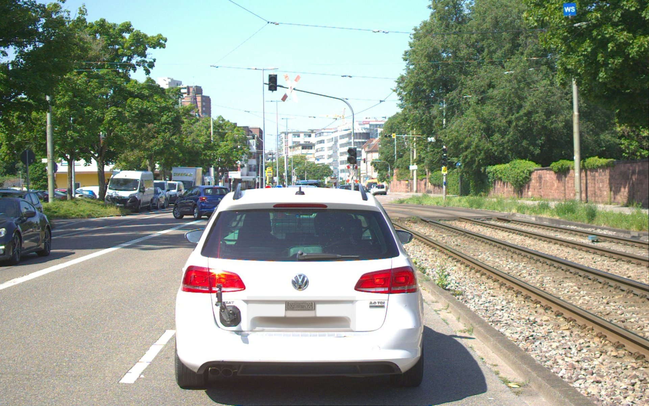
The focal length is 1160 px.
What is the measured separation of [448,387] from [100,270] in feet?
39.1

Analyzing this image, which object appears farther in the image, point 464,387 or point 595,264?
point 595,264

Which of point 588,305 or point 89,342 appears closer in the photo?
point 89,342

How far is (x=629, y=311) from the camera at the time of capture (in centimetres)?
1380

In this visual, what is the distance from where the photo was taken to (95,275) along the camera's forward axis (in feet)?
60.8

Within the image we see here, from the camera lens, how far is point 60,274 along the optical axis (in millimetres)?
18738

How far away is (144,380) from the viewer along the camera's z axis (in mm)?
8708

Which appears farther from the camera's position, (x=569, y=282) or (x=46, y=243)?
(x=46, y=243)

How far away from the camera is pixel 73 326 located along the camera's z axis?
38.9 ft

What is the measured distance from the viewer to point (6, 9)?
113 ft

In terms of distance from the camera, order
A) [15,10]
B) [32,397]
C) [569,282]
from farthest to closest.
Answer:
[15,10], [569,282], [32,397]

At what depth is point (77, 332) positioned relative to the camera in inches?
447

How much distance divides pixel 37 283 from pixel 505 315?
7520 mm

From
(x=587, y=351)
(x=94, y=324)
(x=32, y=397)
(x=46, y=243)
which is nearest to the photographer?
(x=32, y=397)

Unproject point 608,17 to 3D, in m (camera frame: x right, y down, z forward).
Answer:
(10.33, -6.50, 41.84)

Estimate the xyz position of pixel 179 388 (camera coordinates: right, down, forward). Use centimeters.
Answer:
(-95, 125, 773)

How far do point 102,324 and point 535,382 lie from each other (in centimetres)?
510

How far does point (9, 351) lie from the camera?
1012 cm

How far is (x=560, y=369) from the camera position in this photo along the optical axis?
8.98 m

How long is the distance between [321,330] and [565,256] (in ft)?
54.4

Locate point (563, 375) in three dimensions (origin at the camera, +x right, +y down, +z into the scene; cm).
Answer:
(182, 132, 873)

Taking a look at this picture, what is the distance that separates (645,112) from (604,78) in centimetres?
222

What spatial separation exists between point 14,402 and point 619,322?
7359mm
